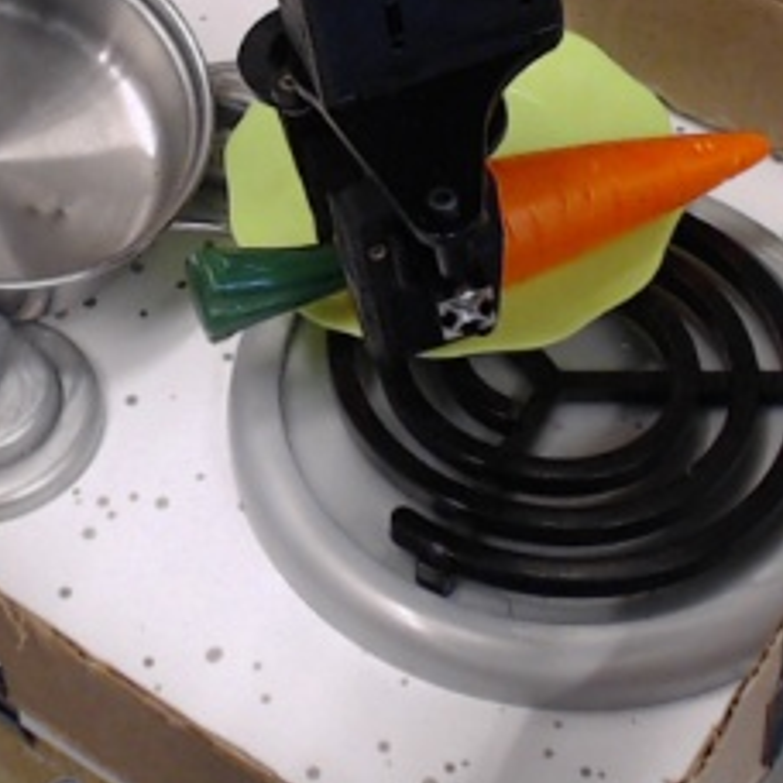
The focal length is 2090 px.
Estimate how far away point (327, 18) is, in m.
0.360
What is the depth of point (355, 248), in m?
0.377
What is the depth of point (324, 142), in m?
0.426
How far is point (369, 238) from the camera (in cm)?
37.3
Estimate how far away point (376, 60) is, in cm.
37.0
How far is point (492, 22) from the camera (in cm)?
37.2
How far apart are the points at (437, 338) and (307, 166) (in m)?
0.046
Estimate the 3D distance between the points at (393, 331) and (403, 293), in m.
0.012
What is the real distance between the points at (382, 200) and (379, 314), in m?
0.024
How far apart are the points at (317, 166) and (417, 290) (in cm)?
5.2
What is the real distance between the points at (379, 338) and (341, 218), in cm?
3.0
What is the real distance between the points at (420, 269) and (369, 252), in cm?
1.0
